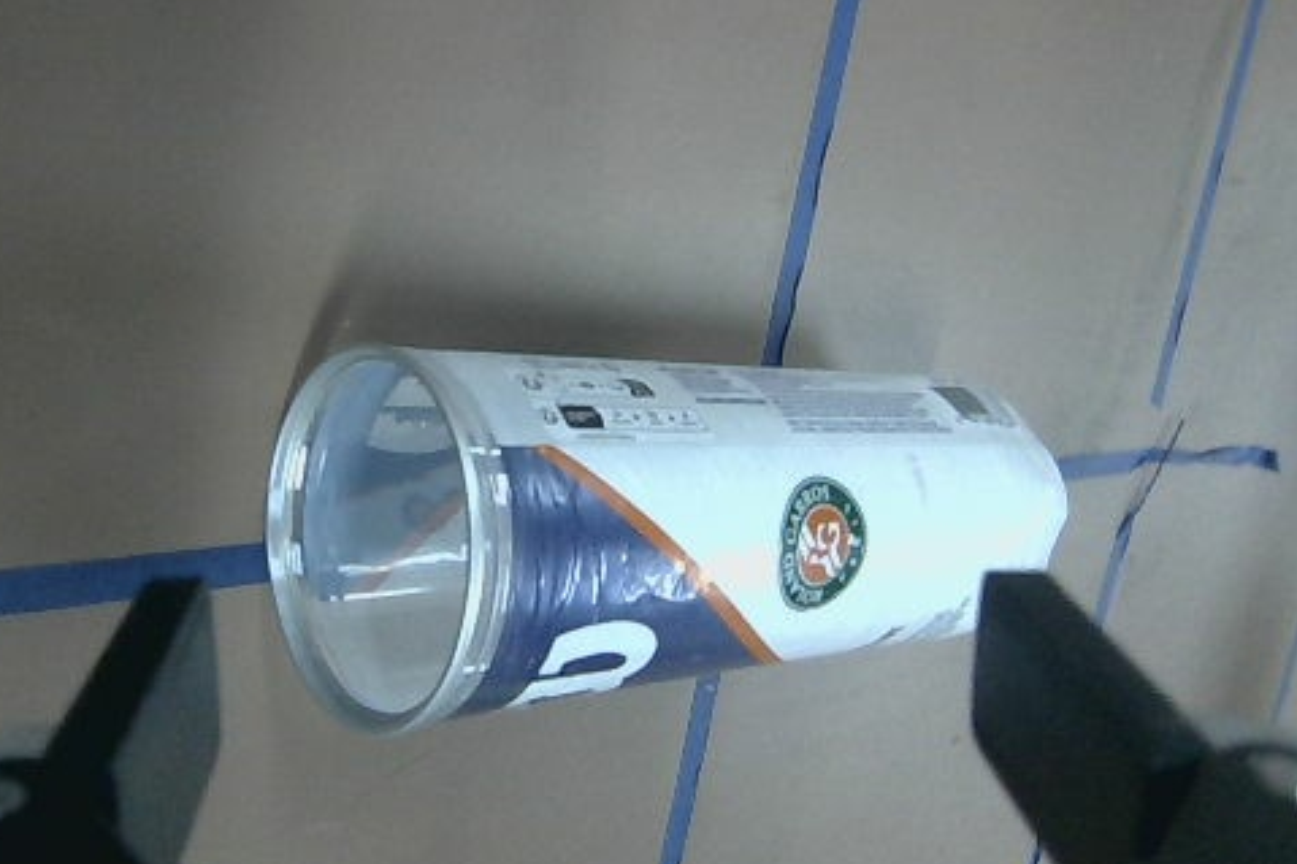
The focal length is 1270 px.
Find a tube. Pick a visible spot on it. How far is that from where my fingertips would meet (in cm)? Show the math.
Where the fingertips would meet: at (592, 601), depth ≈ 15.9 cm
Tube: at (672, 526), depth ≈ 24.9 cm
Ahead = object depth - fingertip depth = 24.9 - 15.9 = 9.0 cm
Right of the fingertips ≈ 2.2 cm
Down from the fingertips ≈ 0.7 cm
Total distance = sqrt(ahead^2 + right^2 + down^2) = sqrt(9.0^2 + 2.2^2 + 0.7^2) = 9.3 cm
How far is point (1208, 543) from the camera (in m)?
0.580
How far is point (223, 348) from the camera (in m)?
0.265
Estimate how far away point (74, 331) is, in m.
0.245
